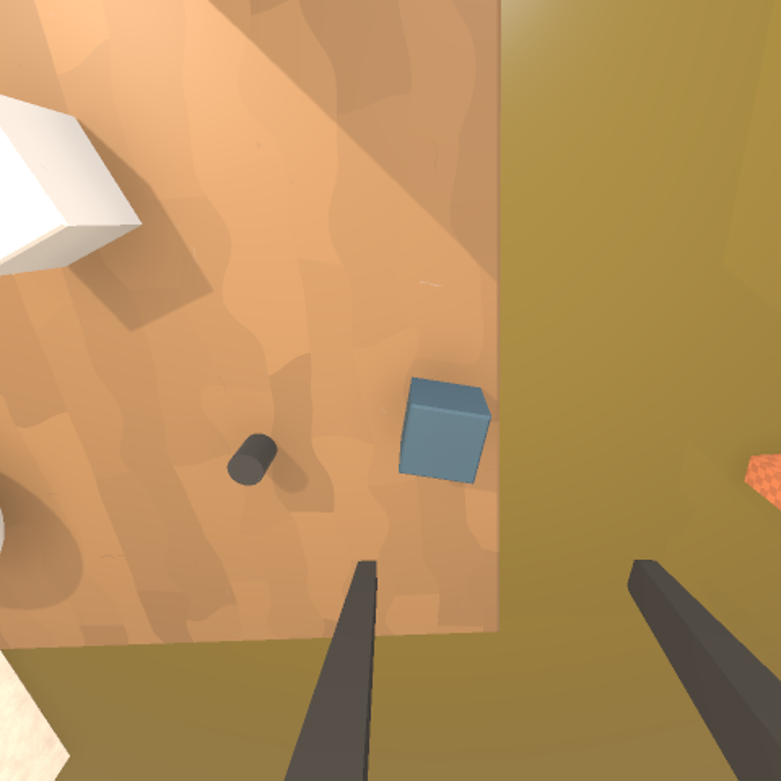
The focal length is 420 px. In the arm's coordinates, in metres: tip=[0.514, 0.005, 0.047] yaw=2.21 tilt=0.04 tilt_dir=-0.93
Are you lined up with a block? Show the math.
Block: at (443, 430)
Going straight down, the gripper lands at: (472, 445)
Error right in the picture ≈ -0.017 m
Error up in the picture ≈ 0.009 m
Picture right, in the arm's axes = (cos(yaw), sin(yaw)) = (cos(2.21), sin(2.21)) = (-0.597, 0.803)
Picture up, in the arm's axes = (-sin(yaw), cos(yaw)) = (-0.803, -0.597)
Move = error right × picture right + error up × picture up = -0.017 × (-0.597, 0.803) + 0.009 × (-0.803, -0.597) = (0.003, -0.019) m
Target = tip + move = (0.514, 0.005) + (0.003, -0.019) = (0.517, -0.014) m
Distance to move = √(0.003² + (-0.019)²) = 0.019 m
Lined up (within 0.02 m)? 0.019 < 0.02, so yes
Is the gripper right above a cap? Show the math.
Cap: at (253, 459)
Going straight down, the gripper lands at: (472, 445)
Error right in the picture ≈ -0.129 m
Error up in the picture ≈ -0.023 m
Picture right, in the arm's axes = (cos(yaw), sin(yaw)) = (cos(2.21), sin(2.21)) = (-0.597, 0.803)
Picture up, in the arm's axes = (-sin(yaw), cos(yaw)) = (-0.803, -0.597)
Move = error right × picture right + error up × picture up = -0.129 × (-0.597, 0.803) + (-0.023) × (-0.803, -0.597) = (0.095, -0.090) m
Target = tip + move = (0.514, 0.005) + (0.095, -0.090) = (0.609, -0.085) m
Distance to move = √(0.095² + (-0.090)²) = 0.131 m
Lined up (within 0.02 m)? 0.131 ≥ 0.02, so no
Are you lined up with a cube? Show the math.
Cube: at (8, 184)
Going straight down, the gripper lands at: (472, 445)
Error right in the picture ≈ -0.201 m
Error up in the picture ≈ 0.124 m
Picture right, in the arm's axes = (cos(yaw), sin(yaw)) = (cos(2.21), sin(2.21)) = (-0.597, 0.803)
Picture up, in the arm's axes = (-sin(yaw), cos(yaw)) = (-0.803, -0.597)
Move = error right × picture right + error up × picture up = -0.201 × (-0.597, 0.803) + 0.124 × (-0.803, -0.597) = (0.020, -0.235) m
Target = tip + move = (0.514, 0.005) + (0.020, -0.235) = (0.534, -0.230) m
Distance to move = √(0.020² + (-0.235)²) = 0.236 m
Lined up (within 0.02 m)? 0.236 ≥ 0.02, so no
